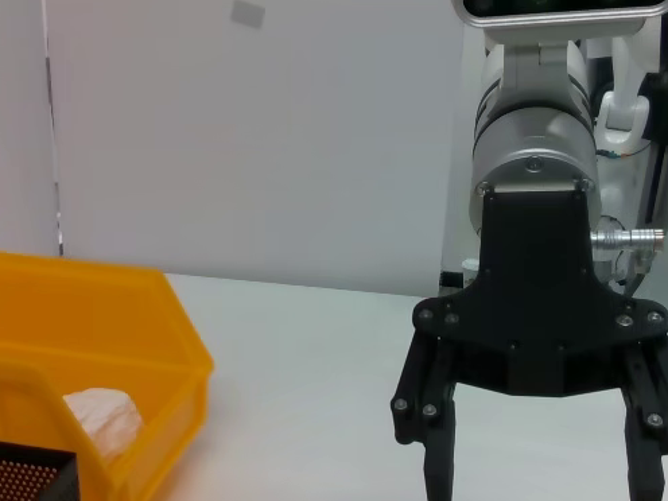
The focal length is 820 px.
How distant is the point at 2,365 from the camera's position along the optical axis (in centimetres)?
38.9

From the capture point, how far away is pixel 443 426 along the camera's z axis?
0.998 ft

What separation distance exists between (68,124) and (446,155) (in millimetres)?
376

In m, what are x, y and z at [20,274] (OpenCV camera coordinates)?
(-0.197, 0.015, 0.521)

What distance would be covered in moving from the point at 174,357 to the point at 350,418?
0.464 ft

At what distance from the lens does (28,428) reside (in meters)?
0.401

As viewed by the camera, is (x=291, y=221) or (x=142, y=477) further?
(x=291, y=221)

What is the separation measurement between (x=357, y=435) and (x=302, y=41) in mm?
394

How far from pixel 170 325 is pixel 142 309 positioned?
0.020 meters

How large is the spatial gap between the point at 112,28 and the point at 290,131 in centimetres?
19.3

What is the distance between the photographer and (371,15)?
767mm

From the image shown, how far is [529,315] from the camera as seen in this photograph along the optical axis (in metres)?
0.303

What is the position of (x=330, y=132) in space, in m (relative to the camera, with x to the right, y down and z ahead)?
(-0.003, -0.115, 0.803)

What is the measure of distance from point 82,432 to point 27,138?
18.55 inches

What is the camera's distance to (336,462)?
1.744 ft

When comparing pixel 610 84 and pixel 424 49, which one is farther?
pixel 610 84

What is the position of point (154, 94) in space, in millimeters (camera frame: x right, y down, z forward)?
(-175, -151, 810)

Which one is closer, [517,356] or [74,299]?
[517,356]

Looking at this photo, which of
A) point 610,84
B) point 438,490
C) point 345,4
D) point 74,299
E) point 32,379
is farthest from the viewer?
point 610,84

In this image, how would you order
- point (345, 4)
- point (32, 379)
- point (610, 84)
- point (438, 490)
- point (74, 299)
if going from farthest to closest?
point (610, 84), point (345, 4), point (74, 299), point (32, 379), point (438, 490)

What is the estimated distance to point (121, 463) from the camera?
41.3cm

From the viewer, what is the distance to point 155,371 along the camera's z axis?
0.519 m

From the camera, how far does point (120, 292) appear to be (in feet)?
1.678
